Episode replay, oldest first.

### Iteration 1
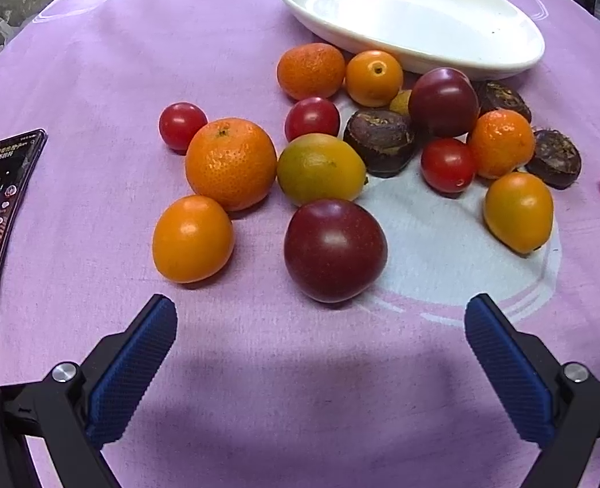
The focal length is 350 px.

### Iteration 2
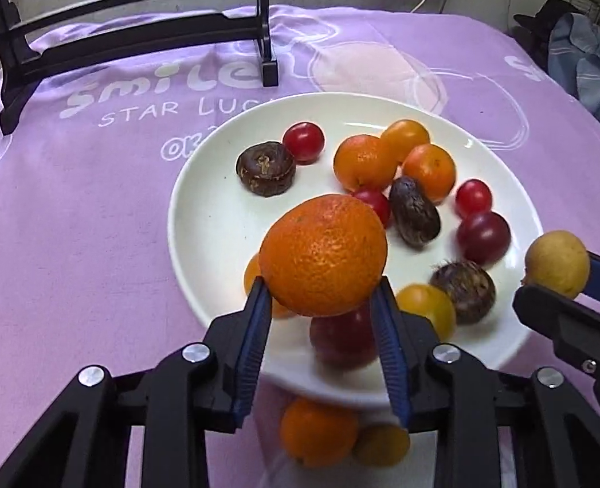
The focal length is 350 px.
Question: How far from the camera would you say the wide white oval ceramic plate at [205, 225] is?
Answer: Roughly 22.6 cm

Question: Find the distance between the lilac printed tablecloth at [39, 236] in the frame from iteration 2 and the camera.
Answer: Roughly 22.6 cm

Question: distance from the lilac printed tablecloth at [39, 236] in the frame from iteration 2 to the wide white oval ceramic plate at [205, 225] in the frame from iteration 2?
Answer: Roughly 14.7 cm

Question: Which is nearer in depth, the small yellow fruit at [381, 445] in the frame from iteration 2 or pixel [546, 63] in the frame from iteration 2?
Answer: The small yellow fruit at [381, 445] in the frame from iteration 2

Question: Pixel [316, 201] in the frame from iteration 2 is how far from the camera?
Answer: Roughly 11.5 cm

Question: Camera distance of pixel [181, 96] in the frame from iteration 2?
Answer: Roughly 32.3 cm

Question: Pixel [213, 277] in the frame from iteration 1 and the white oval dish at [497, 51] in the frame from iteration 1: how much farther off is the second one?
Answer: Roughly 9.6 cm

